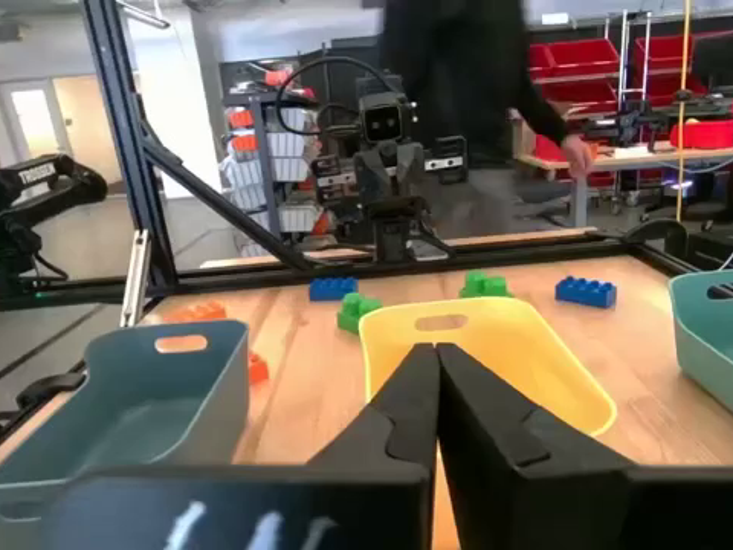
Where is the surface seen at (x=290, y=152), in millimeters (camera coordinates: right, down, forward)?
(-415, -682, 2750)

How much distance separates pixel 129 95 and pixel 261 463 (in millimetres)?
546

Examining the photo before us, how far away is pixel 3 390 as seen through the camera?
200.4 centimetres

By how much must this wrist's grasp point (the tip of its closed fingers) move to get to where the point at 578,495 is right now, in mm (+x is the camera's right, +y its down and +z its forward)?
(4, 0, -67)

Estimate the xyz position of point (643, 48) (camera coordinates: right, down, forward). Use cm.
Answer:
(232.9, -190.4, 401.4)

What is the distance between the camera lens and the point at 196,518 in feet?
0.116

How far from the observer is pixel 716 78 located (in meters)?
3.639

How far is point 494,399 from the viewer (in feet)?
0.246

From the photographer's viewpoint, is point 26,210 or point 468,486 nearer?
point 468,486

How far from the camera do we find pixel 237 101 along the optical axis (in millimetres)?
2683

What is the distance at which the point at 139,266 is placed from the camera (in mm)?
705

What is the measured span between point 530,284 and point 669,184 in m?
3.920

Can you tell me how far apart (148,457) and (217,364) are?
0.088 m

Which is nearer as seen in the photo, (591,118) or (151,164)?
(151,164)

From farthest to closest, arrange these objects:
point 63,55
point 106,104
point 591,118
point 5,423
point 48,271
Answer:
point 63,55
point 591,118
point 48,271
point 106,104
point 5,423

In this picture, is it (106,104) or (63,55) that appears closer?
(106,104)

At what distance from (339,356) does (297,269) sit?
272 millimetres

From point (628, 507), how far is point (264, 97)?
2.840 meters

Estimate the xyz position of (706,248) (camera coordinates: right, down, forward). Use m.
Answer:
(2.035, -0.160, 2.845)

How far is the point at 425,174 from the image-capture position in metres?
0.567

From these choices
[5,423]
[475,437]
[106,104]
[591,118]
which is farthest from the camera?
[591,118]

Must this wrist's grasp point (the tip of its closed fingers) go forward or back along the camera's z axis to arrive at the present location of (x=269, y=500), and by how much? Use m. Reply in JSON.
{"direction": "back", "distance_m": 0.074}

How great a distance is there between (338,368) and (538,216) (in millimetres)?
3332

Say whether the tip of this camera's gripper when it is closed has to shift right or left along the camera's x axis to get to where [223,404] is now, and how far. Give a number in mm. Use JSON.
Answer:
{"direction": "left", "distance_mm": 107}

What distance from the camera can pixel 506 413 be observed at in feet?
0.230

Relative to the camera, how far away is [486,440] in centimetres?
6.6

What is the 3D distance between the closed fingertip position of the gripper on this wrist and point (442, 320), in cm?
32.4
